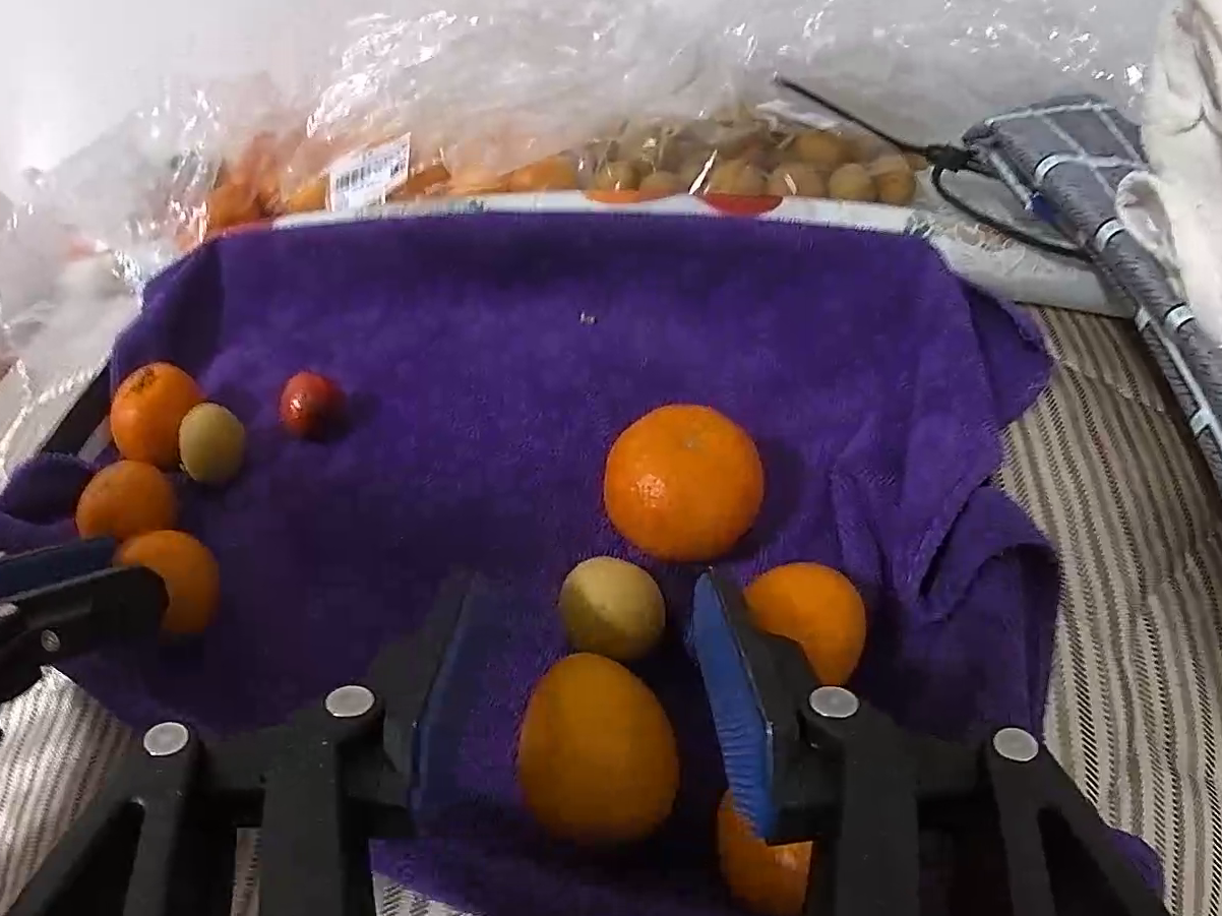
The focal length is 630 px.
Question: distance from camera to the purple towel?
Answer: From where the picture was taken, the purple towel is about 22.5cm away.

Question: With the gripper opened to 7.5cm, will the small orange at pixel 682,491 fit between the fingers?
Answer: yep

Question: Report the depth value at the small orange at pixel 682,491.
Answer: From where the picture was taken, the small orange at pixel 682,491 is about 14.2cm away.

